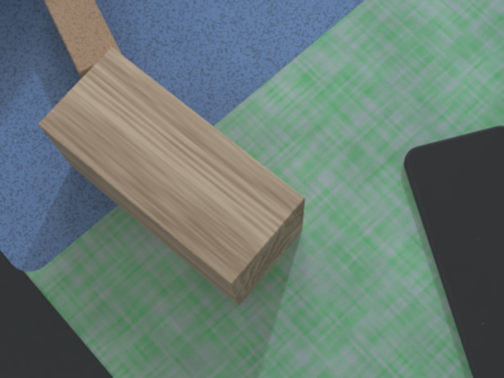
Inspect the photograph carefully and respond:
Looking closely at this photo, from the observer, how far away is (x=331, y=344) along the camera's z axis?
1.566 feet

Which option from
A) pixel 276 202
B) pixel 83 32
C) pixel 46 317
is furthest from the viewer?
pixel 46 317

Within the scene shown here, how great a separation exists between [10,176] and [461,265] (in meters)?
0.28

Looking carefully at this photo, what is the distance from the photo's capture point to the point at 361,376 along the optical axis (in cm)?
47.2

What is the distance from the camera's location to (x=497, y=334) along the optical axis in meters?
0.47

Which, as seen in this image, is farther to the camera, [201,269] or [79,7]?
[79,7]

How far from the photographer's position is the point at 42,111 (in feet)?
1.73

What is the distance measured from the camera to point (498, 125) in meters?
0.51

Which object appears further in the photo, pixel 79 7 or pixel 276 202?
pixel 79 7

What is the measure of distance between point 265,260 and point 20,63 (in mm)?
219

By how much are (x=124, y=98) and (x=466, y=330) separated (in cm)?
23.5

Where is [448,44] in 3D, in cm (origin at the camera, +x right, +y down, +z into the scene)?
(12.8, -9.4, 53.0)

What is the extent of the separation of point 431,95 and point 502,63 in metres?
0.05

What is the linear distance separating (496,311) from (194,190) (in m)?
0.19

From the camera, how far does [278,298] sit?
19.15 inches

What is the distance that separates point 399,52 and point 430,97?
0.120 ft

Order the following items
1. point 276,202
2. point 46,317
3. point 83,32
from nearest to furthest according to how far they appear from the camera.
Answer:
point 276,202, point 83,32, point 46,317

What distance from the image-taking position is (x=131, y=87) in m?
0.45

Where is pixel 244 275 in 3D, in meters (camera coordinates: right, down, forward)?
(-0.004, 0.046, 0.429)

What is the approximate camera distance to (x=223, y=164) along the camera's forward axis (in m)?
0.43

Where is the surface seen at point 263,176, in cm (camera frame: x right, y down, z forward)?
(0.6, -0.6, 43.1)

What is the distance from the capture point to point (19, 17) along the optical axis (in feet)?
1.80

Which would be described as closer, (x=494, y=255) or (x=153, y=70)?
(x=494, y=255)
